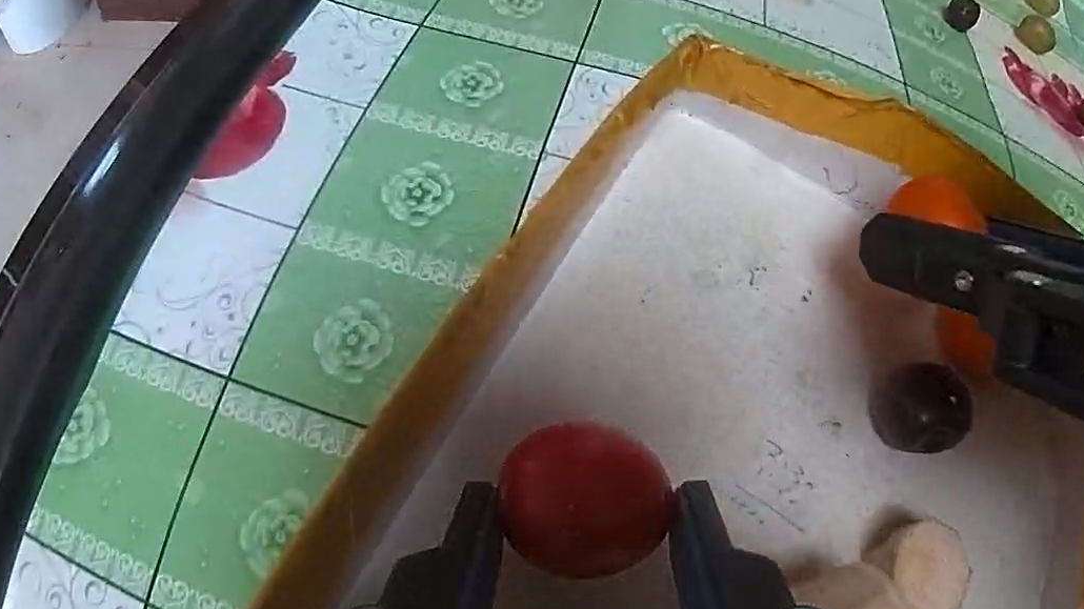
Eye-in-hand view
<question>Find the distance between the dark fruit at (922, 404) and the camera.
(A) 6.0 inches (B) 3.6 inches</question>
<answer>A</answer>
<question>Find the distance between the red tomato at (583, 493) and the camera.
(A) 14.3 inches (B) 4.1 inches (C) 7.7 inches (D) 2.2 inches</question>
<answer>B</answer>
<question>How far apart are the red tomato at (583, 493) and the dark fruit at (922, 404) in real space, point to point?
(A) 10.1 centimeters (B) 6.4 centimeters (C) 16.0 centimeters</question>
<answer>A</answer>
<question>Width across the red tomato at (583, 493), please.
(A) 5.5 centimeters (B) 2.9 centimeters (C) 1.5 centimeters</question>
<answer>B</answer>
